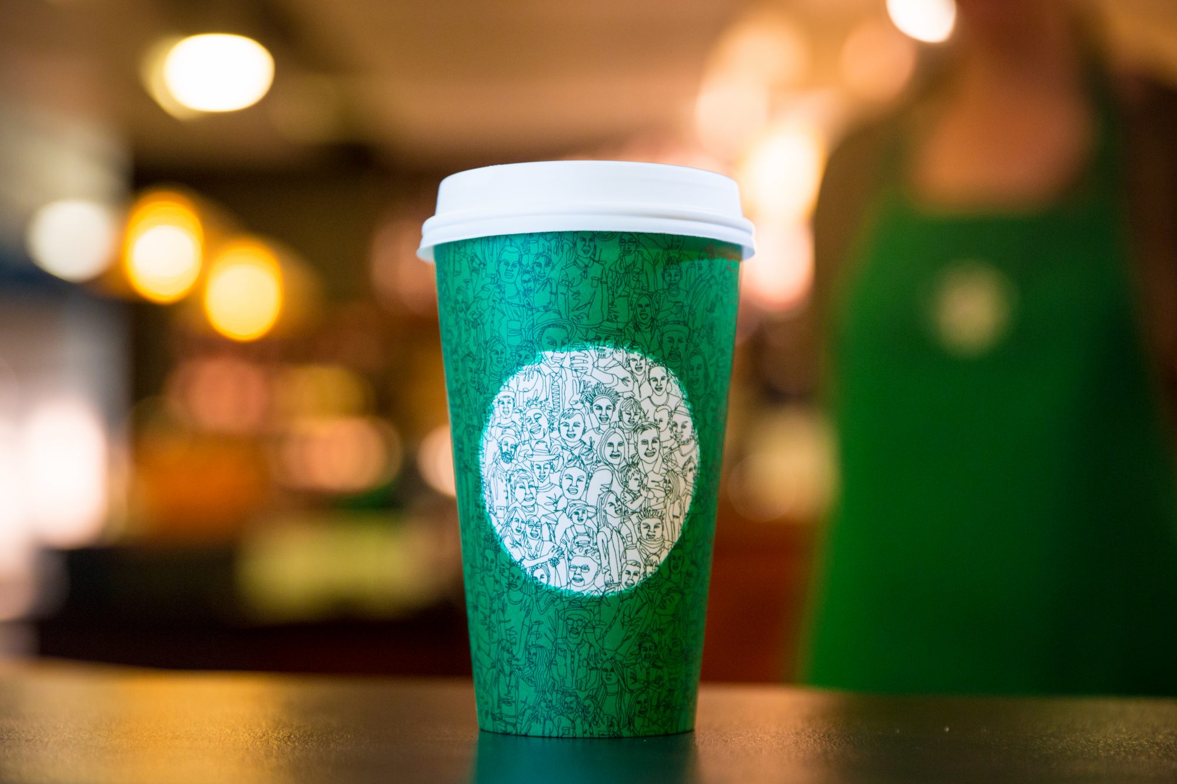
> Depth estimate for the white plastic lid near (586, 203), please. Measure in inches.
~18.5 inches
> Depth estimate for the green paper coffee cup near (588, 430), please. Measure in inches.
~18.4 inches
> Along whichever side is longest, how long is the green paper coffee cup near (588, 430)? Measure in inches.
~6.1 inches
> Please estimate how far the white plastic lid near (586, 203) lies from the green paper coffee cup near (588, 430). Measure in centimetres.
~6.1 centimetres
